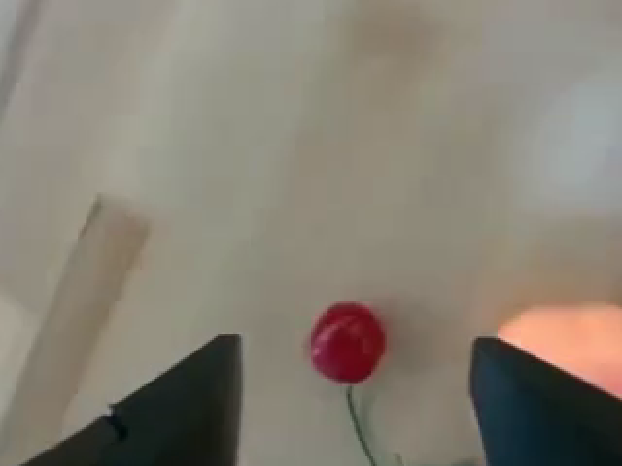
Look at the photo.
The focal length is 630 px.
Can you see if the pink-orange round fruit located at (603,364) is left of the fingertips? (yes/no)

no

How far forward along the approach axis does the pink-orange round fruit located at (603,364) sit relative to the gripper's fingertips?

about 4.1 cm

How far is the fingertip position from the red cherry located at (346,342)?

about 7.7 cm

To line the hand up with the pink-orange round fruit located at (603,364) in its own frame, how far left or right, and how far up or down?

6.5 cm right; 2.4 cm down

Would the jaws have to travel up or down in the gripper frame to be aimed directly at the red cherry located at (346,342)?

down

